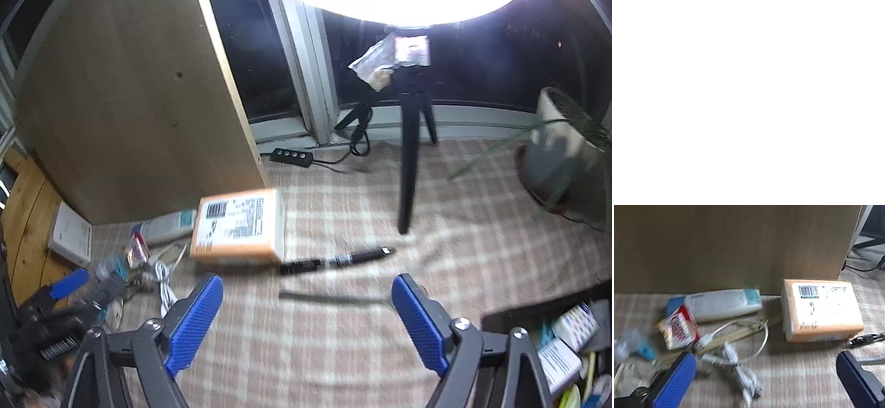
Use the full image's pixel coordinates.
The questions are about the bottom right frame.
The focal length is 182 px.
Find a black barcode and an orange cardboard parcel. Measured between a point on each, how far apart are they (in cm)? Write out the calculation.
Black barcode: pixel (809, 291), depth: about 25.1 cm
Orange cardboard parcel: pixel (820, 314), depth: about 23.6 cm
Offset across the image: about 3.4 cm
Depth offset = 25.1 - 23.6 = 1.5 cm
Distance = sqrt(offset across the image^2 + depth offset^2) = sqrt(3.4^2 + 1.5^2) = 3.7 cm
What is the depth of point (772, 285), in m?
0.28
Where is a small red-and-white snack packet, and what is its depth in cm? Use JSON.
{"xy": [679, 328], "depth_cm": 22.7}
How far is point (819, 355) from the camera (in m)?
0.25
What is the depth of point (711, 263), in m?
0.23
